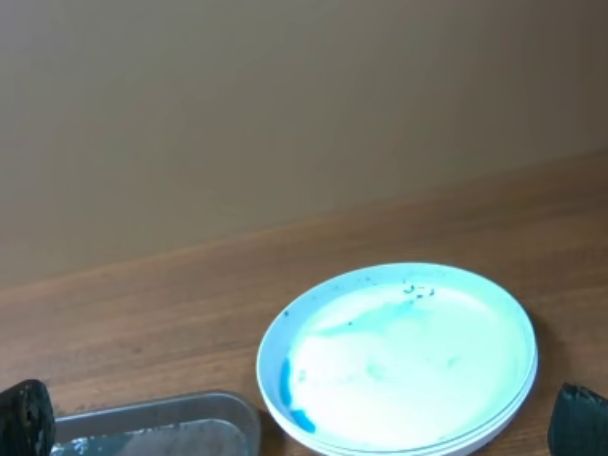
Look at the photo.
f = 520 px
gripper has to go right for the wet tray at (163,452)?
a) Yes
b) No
b
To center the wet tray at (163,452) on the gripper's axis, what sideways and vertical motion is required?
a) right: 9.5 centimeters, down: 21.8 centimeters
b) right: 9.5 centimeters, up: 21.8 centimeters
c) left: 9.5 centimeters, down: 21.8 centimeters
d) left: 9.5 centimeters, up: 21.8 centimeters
c
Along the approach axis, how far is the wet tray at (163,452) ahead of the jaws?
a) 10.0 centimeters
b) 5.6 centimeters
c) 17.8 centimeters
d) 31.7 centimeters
c
